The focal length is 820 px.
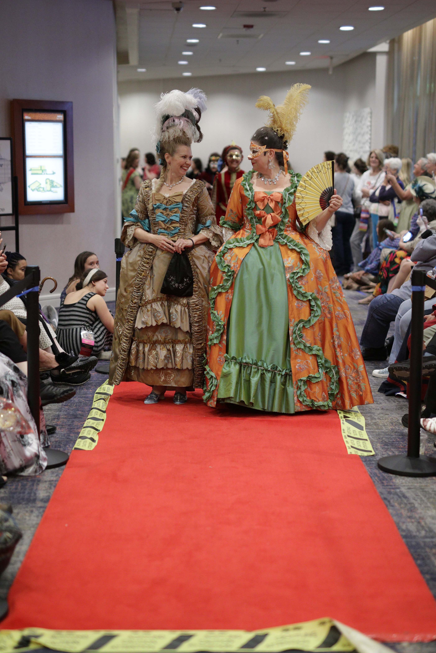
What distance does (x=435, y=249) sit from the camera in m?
5.84

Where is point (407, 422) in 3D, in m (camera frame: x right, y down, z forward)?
(0.98, 0.49, 4.23)

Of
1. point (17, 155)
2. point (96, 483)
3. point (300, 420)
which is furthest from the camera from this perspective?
point (17, 155)

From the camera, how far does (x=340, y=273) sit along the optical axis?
10985mm

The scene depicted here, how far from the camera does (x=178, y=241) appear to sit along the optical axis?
4.52 metres

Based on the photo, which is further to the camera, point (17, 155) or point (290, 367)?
point (17, 155)

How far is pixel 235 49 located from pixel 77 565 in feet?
37.1

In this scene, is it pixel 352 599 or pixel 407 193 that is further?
pixel 407 193

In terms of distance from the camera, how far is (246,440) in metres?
4.02

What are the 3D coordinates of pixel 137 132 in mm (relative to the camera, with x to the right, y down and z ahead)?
(-1751, -4224, 18067)

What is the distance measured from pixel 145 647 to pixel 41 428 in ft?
5.76

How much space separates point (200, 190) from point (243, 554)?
7.88 ft

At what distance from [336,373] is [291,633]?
234 cm

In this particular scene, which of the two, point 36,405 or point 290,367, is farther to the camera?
point 290,367

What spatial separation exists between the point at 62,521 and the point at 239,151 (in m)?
5.31

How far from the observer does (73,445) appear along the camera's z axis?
13.0 feet

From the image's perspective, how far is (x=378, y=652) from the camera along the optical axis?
2096 mm

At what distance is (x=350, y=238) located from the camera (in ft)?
36.4

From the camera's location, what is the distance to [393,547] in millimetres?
2809

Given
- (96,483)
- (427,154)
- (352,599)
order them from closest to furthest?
(352,599) → (96,483) → (427,154)

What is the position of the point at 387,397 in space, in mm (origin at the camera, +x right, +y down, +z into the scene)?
(1029, 431, 4997)

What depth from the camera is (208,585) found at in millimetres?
2517

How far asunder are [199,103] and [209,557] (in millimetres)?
3055
